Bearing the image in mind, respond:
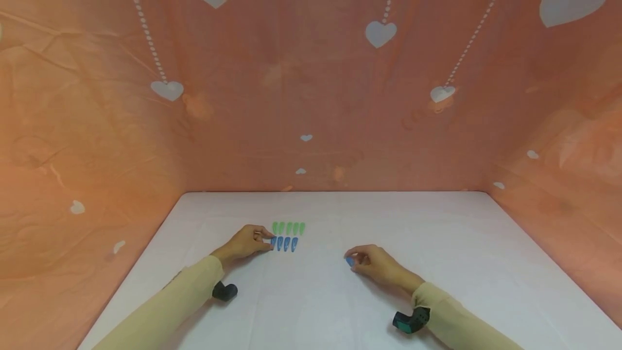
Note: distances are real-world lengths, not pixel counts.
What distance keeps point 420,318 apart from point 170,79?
26.59 inches

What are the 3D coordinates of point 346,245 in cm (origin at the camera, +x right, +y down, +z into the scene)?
(8.2, 20.5, 59.2)

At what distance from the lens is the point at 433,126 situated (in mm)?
634

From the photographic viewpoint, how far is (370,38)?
42.8cm

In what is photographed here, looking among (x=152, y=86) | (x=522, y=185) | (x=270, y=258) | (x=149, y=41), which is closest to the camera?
(x=149, y=41)

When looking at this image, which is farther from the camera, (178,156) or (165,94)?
(178,156)

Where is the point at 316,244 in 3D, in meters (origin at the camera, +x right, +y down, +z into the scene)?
(0.005, 0.201, 0.589)

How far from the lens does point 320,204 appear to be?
699mm

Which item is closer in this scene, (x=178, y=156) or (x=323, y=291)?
(x=323, y=291)

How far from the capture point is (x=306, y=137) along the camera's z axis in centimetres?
59.9

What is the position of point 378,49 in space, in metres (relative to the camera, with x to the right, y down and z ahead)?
(0.125, -0.270, 0.448)

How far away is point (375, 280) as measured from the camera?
1.535ft

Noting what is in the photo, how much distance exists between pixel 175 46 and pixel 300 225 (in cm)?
51.5

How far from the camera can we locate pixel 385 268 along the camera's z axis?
45.5cm

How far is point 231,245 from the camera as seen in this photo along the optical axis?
0.490m

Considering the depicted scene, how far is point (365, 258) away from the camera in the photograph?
0.540 m

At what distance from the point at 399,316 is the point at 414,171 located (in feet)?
1.521

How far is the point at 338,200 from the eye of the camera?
28.23 inches

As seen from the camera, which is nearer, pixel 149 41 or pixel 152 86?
pixel 149 41

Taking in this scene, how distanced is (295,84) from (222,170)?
0.350m

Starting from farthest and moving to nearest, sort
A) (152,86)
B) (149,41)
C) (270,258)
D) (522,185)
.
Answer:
1. (522,185)
2. (270,258)
3. (152,86)
4. (149,41)

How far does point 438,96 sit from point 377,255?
1.458 feet

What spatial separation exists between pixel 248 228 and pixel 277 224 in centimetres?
9.6
